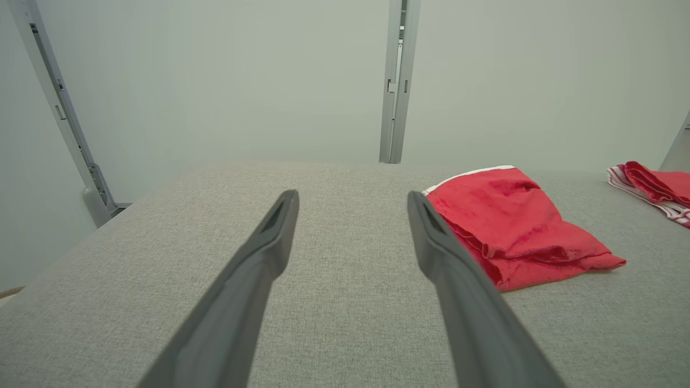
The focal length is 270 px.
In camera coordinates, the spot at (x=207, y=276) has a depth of 10.7 in.
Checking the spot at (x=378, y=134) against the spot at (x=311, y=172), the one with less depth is the spot at (x=311, y=172).
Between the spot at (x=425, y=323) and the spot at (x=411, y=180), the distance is 10.5 in.
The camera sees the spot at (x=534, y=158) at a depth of 33.9 in.
